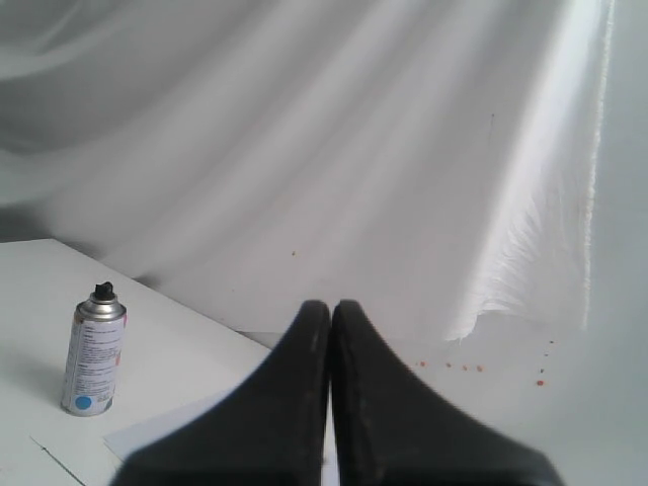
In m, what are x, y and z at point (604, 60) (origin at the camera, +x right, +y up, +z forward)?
(0.327, 0.190, 0.585)

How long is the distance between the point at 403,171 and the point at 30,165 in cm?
91.0

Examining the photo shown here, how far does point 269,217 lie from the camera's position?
85.4 centimetres

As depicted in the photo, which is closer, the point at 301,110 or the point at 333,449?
the point at 333,449

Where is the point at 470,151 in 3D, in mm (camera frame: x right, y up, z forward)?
(195, 96, 664)

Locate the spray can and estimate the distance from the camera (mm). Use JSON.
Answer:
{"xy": [92, 355], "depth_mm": 595}

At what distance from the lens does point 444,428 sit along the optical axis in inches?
2.51

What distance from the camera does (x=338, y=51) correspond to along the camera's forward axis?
0.750 m

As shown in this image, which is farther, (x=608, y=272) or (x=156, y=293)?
(x=156, y=293)

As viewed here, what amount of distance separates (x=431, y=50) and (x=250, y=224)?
1.356ft

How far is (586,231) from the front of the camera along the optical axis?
61.6 cm

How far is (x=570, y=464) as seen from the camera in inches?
26.31

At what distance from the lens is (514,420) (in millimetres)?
697

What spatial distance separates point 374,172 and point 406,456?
27.48 inches

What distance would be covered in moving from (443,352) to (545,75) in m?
0.399

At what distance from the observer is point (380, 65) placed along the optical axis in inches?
28.42

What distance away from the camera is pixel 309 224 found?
0.813m

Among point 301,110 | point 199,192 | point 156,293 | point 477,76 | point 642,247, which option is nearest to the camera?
point 642,247
